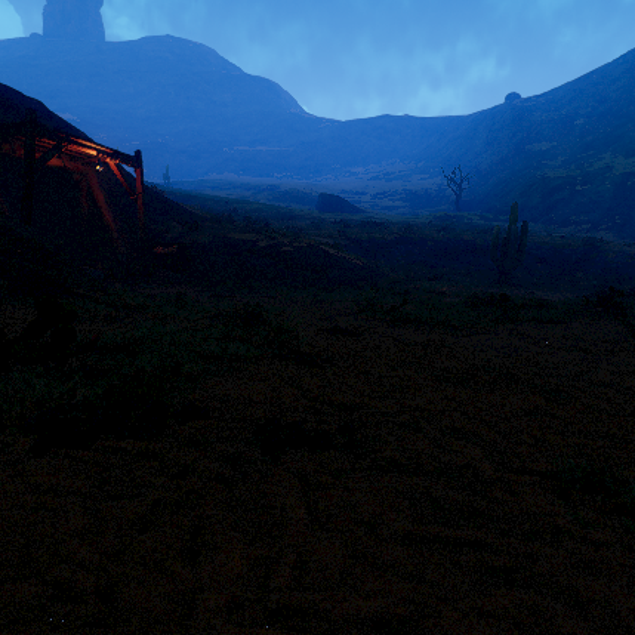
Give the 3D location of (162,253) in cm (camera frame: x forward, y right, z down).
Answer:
(1768, -589, -240)

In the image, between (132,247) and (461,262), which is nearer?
(132,247)

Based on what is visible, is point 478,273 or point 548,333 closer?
point 548,333

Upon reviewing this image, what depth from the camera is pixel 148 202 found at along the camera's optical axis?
22290 mm

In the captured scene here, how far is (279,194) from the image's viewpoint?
2848 inches

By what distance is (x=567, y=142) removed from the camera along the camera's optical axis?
70515 millimetres

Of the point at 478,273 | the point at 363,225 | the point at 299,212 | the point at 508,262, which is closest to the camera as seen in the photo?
the point at 508,262

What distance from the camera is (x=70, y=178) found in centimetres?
1886

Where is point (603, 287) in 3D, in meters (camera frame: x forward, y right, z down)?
(20.13, 11.77, -1.22)

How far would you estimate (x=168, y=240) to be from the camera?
20.2m

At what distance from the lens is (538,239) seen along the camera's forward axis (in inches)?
1367

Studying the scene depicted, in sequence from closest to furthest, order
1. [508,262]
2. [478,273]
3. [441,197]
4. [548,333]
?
[548,333] < [508,262] < [478,273] < [441,197]

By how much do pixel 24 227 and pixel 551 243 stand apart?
31516 millimetres

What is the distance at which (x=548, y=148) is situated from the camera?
2799 inches

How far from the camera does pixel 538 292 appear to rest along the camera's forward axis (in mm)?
20907

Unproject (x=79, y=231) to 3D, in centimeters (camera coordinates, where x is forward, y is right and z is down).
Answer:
(1938, -994, -358)

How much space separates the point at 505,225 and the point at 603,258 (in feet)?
86.2

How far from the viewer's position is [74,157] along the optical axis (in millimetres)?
18089

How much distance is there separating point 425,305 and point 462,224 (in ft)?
148

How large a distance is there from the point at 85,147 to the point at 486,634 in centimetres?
1745

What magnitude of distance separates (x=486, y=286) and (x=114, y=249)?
16.4m

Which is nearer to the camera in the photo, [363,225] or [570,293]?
[570,293]

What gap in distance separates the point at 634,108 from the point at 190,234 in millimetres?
77872
